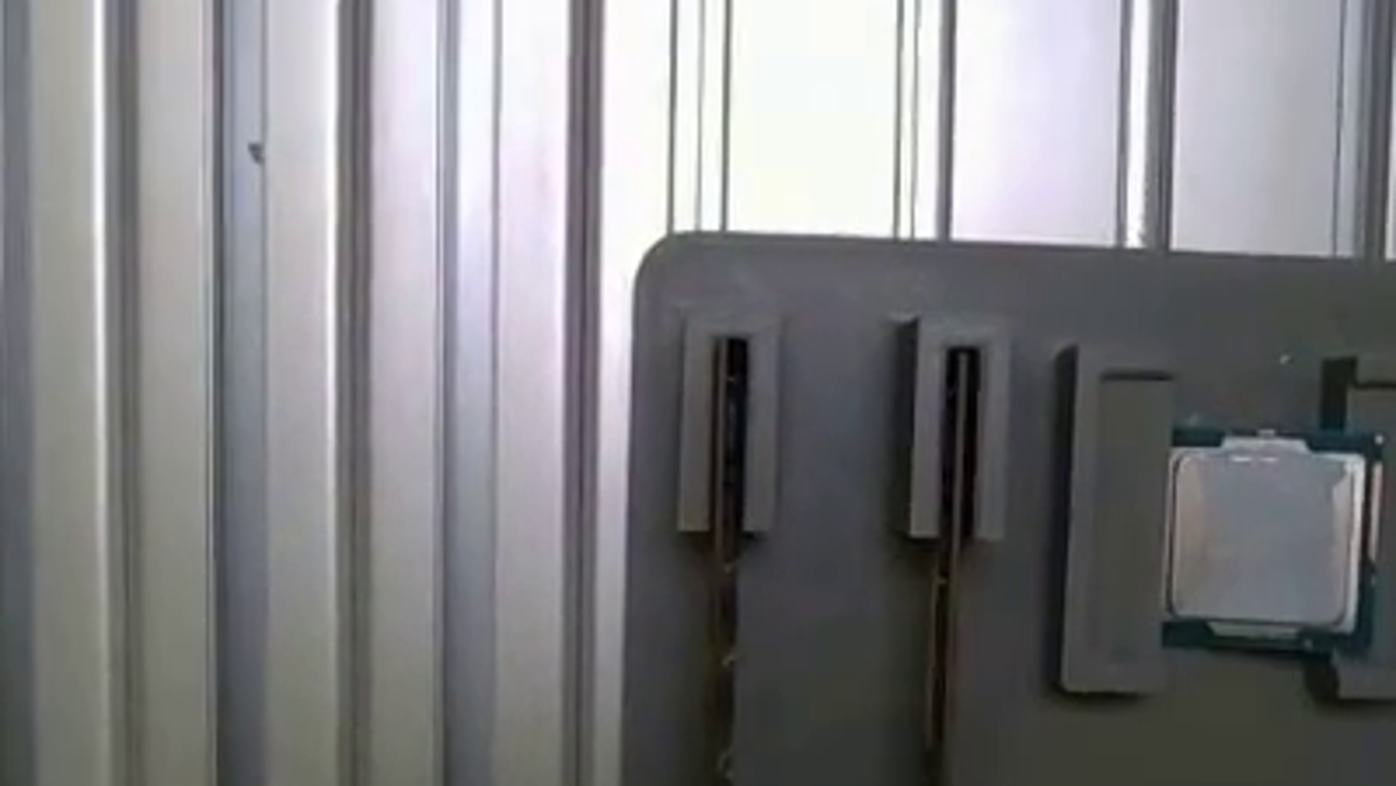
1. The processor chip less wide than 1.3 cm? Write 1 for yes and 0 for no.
0
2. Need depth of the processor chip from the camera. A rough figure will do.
23 cm
